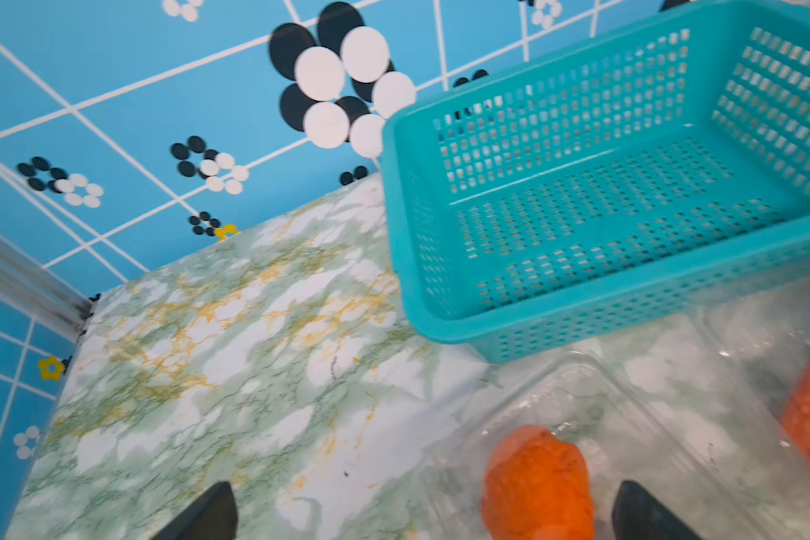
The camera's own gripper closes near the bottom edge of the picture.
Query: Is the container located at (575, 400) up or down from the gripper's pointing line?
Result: Down
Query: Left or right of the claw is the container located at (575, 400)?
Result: Right!
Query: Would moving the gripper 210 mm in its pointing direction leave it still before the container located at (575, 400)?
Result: no
